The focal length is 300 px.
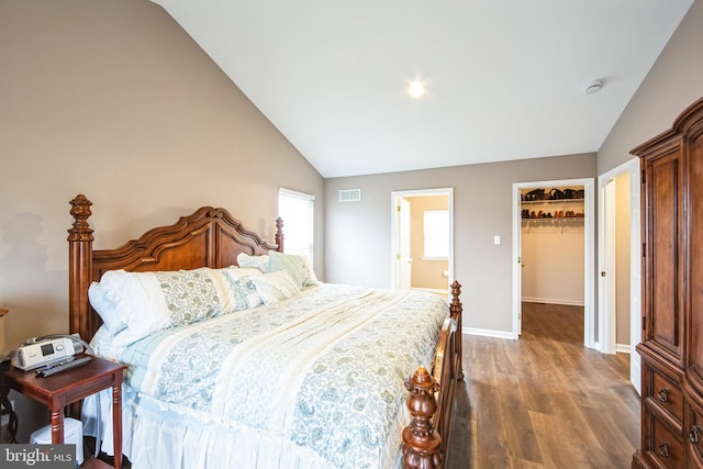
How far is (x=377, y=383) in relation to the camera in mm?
1132

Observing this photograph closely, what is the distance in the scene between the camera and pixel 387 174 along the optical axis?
4.69 m

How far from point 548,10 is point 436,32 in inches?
29.8

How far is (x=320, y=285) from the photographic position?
3.22 metres

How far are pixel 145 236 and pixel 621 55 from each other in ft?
13.1

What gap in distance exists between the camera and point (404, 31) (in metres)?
2.41

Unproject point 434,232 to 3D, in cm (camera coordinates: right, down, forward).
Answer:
(187, -5, 683)

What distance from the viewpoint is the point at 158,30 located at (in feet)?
8.33

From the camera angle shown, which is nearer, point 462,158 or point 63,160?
point 63,160

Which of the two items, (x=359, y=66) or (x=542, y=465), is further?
(x=359, y=66)

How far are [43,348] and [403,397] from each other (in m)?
1.79

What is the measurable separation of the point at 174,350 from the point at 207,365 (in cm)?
26

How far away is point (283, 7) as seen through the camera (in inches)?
91.7

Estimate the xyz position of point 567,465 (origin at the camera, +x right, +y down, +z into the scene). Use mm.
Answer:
(1279, 1366, 1796)

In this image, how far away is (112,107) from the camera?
222 centimetres

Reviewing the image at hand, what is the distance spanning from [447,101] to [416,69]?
55 centimetres

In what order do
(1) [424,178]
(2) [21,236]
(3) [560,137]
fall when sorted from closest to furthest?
1. (2) [21,236]
2. (3) [560,137]
3. (1) [424,178]

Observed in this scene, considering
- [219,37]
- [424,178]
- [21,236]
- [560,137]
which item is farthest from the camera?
[424,178]

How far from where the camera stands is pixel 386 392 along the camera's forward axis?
1106 mm

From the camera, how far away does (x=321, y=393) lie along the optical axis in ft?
3.79

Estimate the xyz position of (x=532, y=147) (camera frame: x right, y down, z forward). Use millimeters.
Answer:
(2235, -1073, 3750)

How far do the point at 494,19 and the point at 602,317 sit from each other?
11.3 feet

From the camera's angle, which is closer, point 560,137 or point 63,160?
point 63,160
